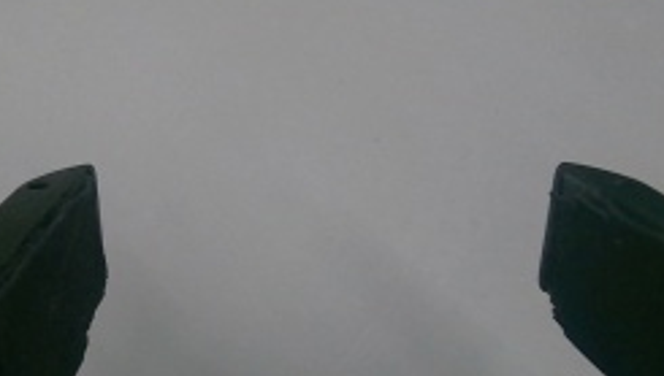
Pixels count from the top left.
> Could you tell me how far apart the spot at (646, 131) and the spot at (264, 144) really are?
17.6 cm
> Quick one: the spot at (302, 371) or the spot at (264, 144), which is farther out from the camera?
The spot at (264, 144)
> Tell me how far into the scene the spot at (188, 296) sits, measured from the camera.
15.6 cm
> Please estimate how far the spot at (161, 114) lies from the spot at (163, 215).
3.9 cm
